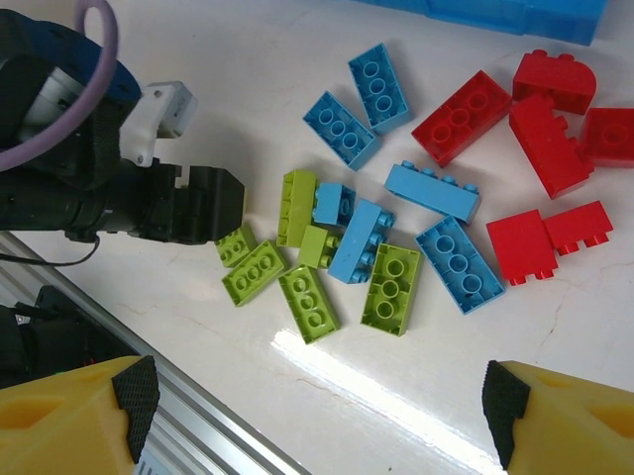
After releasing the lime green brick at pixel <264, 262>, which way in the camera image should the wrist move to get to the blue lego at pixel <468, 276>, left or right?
right

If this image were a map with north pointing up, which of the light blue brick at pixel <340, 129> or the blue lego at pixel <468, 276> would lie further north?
the light blue brick

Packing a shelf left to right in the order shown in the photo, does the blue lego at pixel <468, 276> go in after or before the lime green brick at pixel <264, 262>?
after

